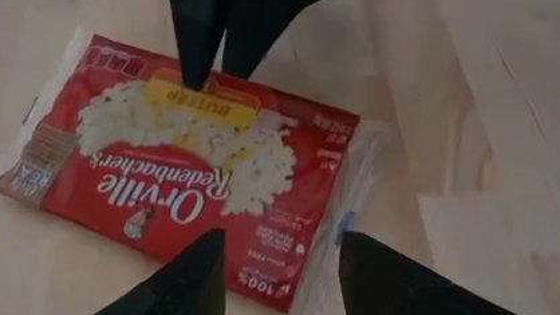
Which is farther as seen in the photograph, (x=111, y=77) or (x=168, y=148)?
(x=111, y=77)

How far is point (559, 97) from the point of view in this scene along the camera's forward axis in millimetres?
259

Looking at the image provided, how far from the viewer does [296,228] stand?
212mm

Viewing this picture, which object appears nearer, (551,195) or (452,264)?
(452,264)

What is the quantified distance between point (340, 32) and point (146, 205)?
162 mm

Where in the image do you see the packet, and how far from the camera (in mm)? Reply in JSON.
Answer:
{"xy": [186, 173], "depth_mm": 226}

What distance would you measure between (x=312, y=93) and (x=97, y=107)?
12.6cm

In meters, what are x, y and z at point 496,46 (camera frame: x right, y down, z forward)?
(0.132, -0.068, 0.279)

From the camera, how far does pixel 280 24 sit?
0.225 meters

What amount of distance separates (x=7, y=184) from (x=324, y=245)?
170 mm

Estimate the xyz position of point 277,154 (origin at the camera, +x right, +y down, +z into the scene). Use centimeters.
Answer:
(-0.2, -0.1, 23.1)

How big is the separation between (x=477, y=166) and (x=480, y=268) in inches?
2.19

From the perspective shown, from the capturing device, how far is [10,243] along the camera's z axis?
20.5 centimetres

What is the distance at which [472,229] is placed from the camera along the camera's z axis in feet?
0.712

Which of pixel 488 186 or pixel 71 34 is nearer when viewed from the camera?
pixel 488 186

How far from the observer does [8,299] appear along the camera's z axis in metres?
0.191

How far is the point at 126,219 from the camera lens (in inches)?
8.36

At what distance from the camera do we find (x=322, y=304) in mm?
196
